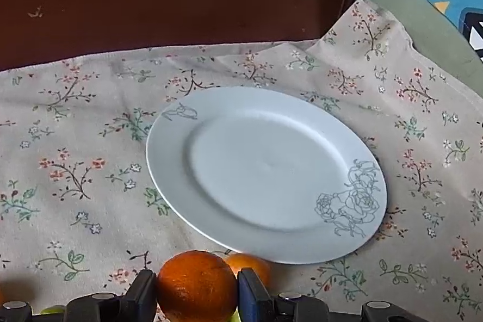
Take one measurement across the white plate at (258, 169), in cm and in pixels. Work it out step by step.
True size ≈ 20.2 cm
Opposite edges: (147, 140), (385, 208)
Size in the image = √((385 − 147)² + (208 − 140)²) = 248 px
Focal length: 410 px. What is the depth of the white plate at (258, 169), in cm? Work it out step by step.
Depth = focal length × true size / size in the image = 410 × 20.2 / 248 = 33.4 cm
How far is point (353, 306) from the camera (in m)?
0.261
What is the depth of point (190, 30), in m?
0.433
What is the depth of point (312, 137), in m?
0.375
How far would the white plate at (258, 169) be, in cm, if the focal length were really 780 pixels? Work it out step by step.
Depth = focal length × true size / size in the image = 780 × 20.2 / 248 = 63.5 cm
